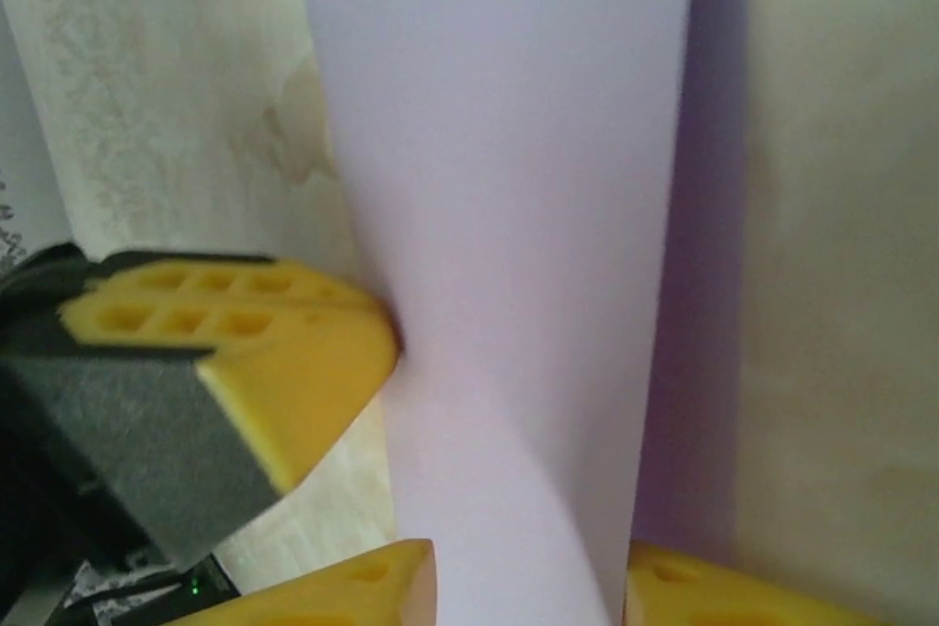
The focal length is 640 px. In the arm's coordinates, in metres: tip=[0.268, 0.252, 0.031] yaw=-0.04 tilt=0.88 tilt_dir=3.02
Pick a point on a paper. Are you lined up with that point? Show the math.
Paper: pixel (503, 227)
Where the gripper would land if lowered straight down: (619, 513)
Gap right in the image ≈ -0.028 m
Gap up in the image ≈ 0.043 m
Image right, in the arm's axes = (cos(yaw), sin(yaw)) = (cos(-0.04), sin(-0.04)) = (0.999, -0.040)
Image up, in the arm's axes = (-sin(yaw), cos(yaw)) = (0.040, 0.999)
Move = gap right * image right + gap up * image up = -0.028 * (0.999, -0.040) + 0.043 * (0.040, 0.999) = (-0.026, 0.044) m
Target = tip + move = (0.268, 0.252) + (-0.026, 0.044) = (0.242, 0.296) m
Length of the move = sqrt((-0.026)^2 + 0.044^2) = 0.051 m
Lined up (within 0.02 m)? 0.051 >= 0.02, so no
